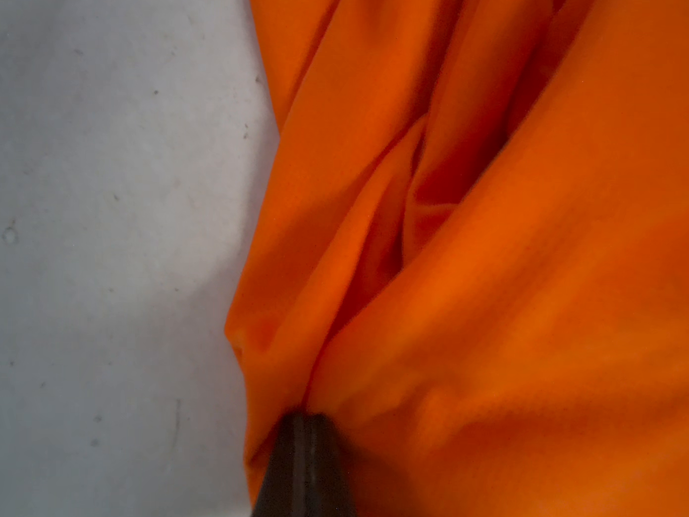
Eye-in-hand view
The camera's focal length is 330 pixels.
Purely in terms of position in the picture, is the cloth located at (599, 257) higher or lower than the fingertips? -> higher
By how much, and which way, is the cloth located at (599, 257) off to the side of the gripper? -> right by 2.1 in
